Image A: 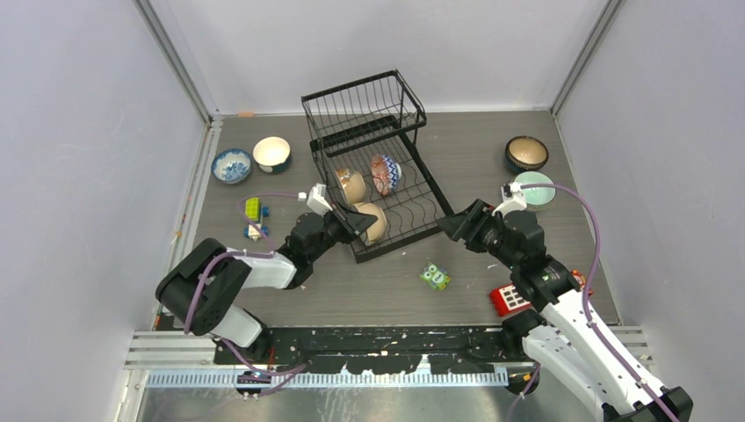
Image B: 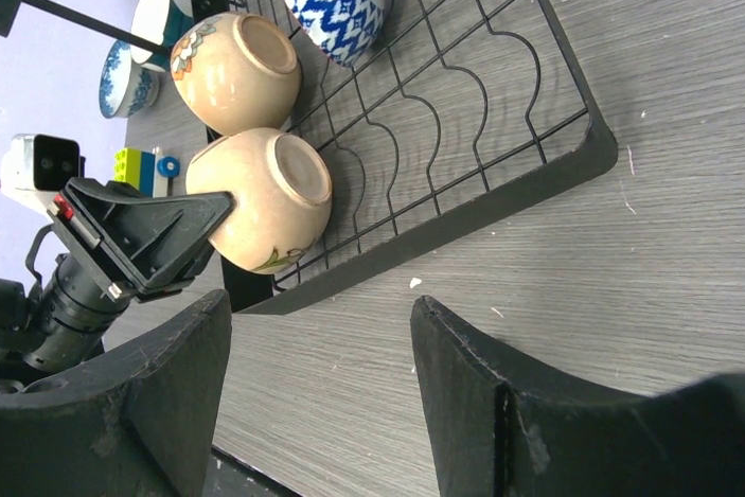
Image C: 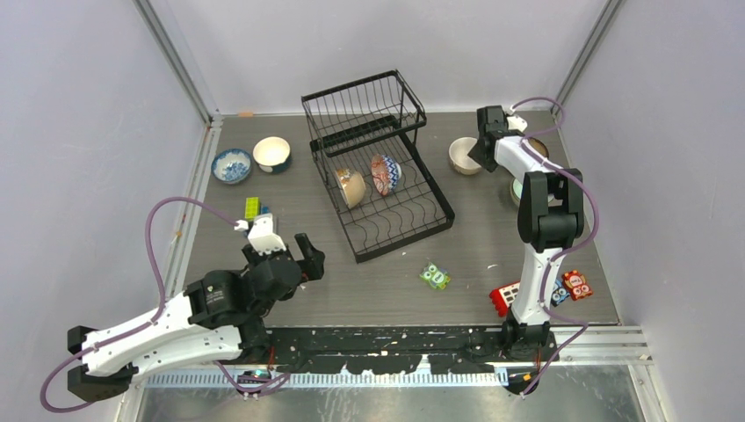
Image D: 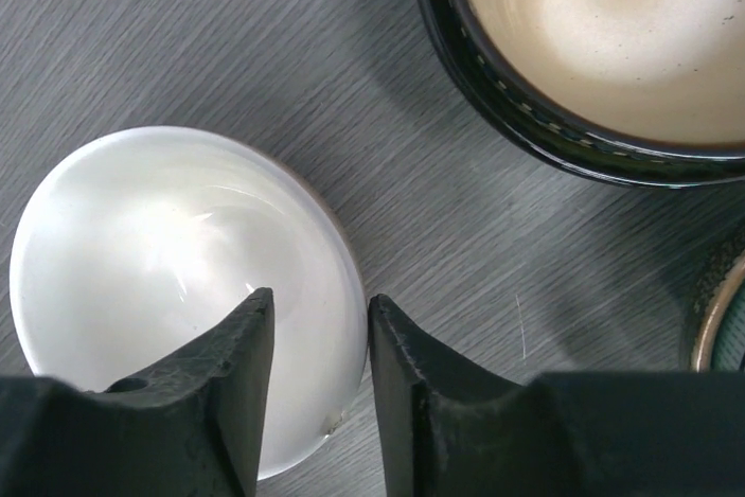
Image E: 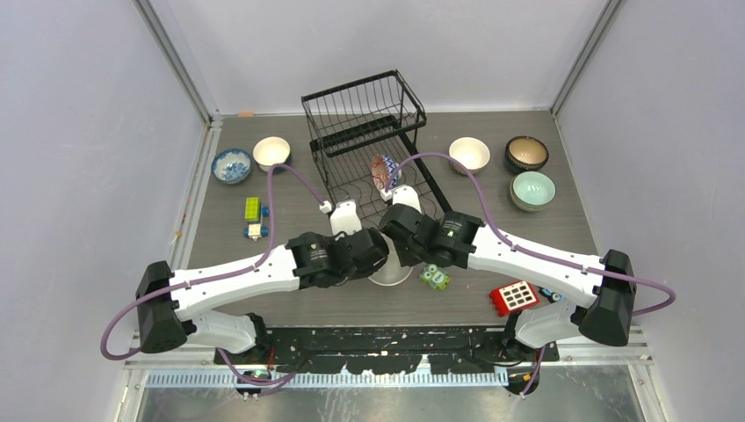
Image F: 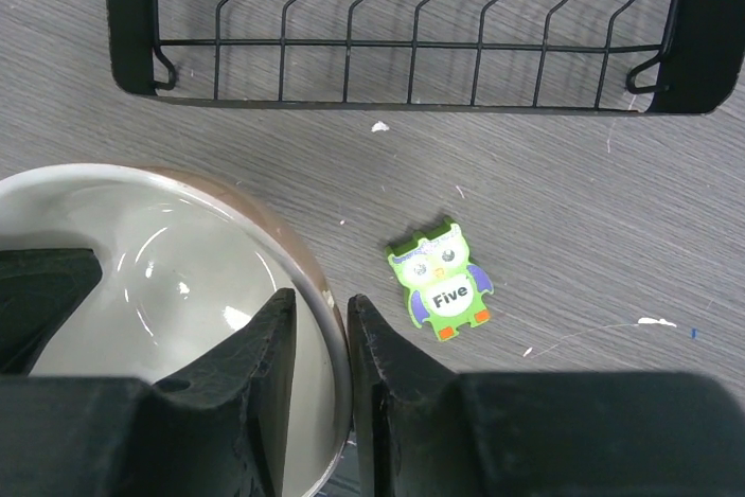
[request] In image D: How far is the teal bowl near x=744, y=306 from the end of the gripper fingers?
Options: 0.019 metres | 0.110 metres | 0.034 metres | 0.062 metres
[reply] 0.110 metres
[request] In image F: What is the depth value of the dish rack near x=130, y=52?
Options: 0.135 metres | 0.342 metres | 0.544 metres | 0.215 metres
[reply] 0.215 metres
